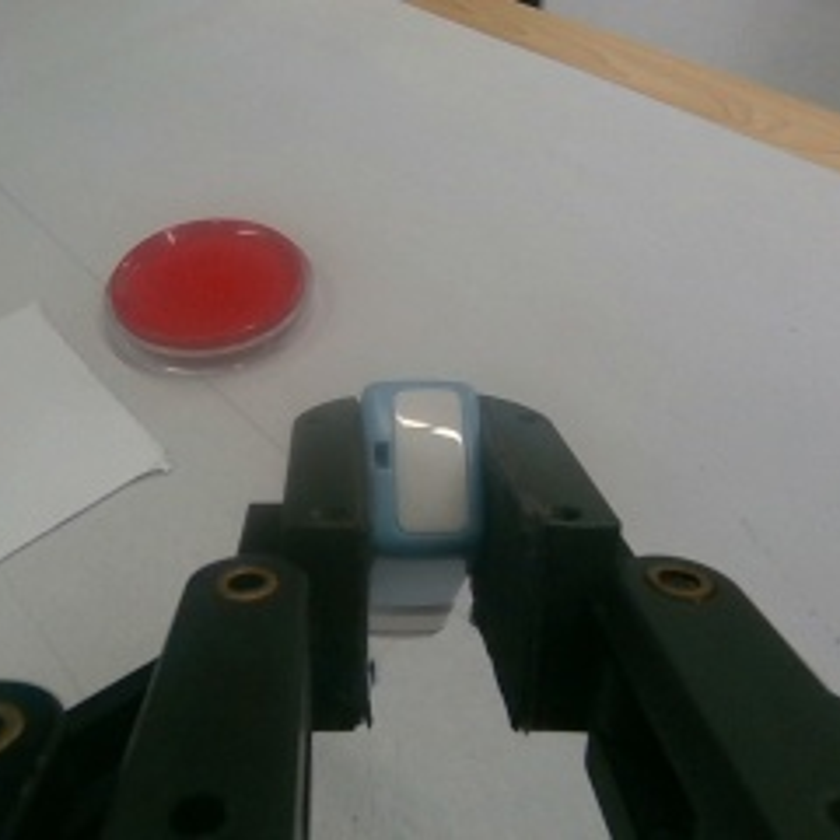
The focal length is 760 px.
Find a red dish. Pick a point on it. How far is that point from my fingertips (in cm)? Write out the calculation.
Where the fingertips would meet: at (409, 463), depth ≈ 11.2 cm
Red dish: at (208, 285), depth ≈ 29.6 cm
Ahead = object depth − fingertip depth = 29.6 − 11.2 = 18.4 cm
Right of the fingertips ≈ -6.3 cm
Down from the fingertips ≈ -5.9 cm
Straight-line distance = √(ahead² + right² + down²) = √(18.4² + (-6.3)² + (-5.9)²) = 20.3 cm
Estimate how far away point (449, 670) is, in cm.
20.6
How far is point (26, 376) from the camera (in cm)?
28.4
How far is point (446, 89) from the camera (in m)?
0.424
